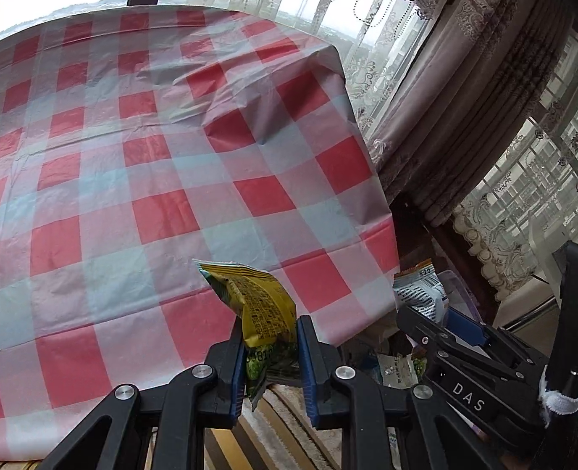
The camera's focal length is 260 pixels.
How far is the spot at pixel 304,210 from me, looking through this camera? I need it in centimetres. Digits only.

29.3

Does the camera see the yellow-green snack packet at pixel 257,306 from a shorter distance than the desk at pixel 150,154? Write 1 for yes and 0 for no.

1

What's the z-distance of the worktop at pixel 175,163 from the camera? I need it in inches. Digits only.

10.5

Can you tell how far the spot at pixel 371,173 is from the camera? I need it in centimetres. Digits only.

30.0

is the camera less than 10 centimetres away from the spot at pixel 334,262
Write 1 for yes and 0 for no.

0

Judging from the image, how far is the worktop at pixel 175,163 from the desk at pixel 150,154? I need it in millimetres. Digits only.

35

